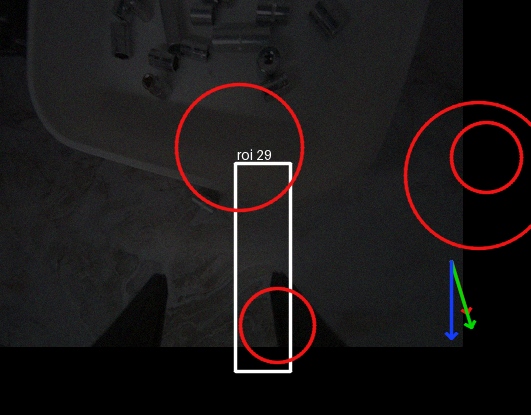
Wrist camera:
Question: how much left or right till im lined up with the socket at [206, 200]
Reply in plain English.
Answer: The horizontal offset in the image from the tool tip to the socket at [206, 200] is 1.4 cm to the left.

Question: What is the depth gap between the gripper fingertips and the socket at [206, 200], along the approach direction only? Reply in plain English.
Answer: In the gripper's forward direction, the gap from the tips to the socket at [206, 200] measures 9.4 cm.

